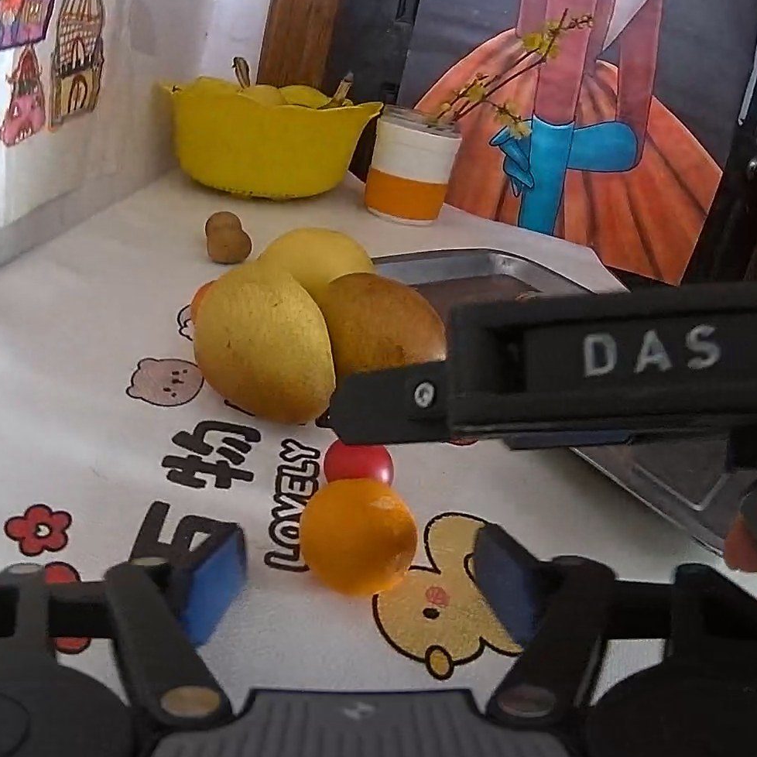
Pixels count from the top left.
Give your best guess for how wide the small orange at <357, 537> is. Measure in mm. Leave out the unit. 33
Which is nearest the camera out of the small orange at <357, 537> and the painting at <580, 53>? small orange
